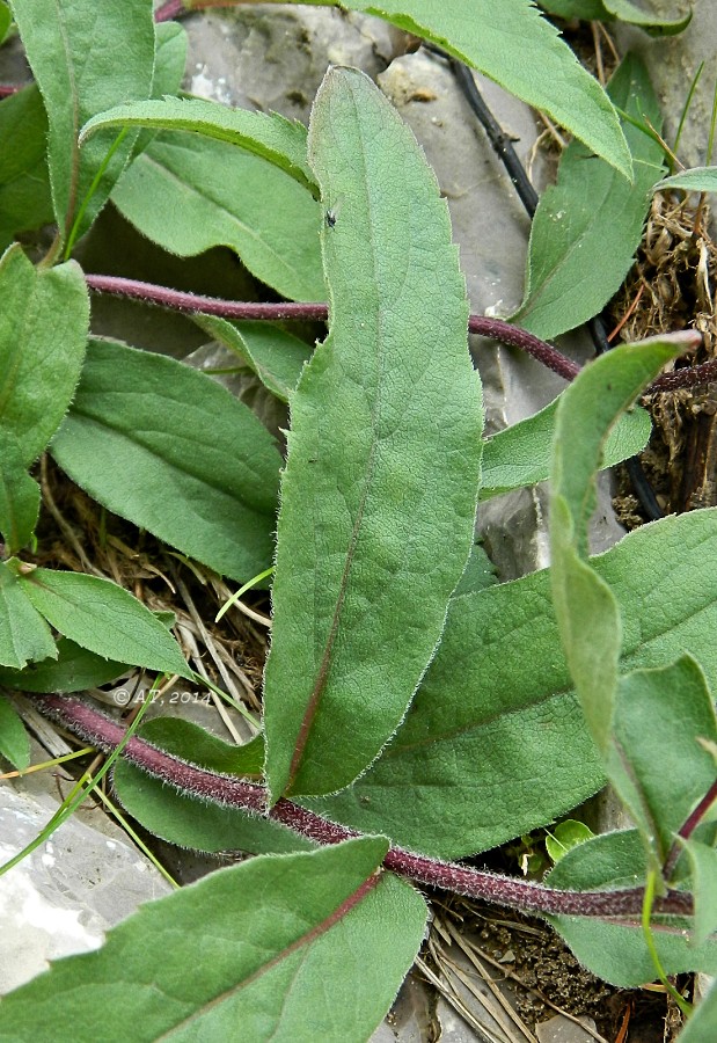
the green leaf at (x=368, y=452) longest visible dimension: 0.078m
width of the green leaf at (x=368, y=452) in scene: 0.021m
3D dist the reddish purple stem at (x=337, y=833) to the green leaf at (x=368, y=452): 0.044m
